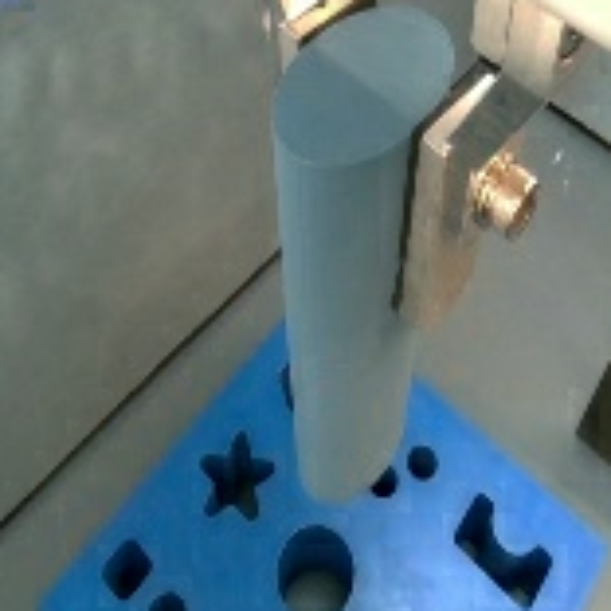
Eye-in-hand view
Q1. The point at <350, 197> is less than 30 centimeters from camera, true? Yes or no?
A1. yes

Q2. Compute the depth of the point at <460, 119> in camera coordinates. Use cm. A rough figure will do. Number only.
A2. 11

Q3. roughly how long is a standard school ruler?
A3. a standard school ruler is about 30 centimetres long.

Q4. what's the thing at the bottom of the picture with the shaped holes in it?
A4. a shape-sorting board

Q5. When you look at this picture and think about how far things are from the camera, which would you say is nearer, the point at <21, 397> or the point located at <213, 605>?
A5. point located at <213, 605>

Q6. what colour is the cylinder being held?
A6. grey

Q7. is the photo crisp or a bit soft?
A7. a bit soft and low-res

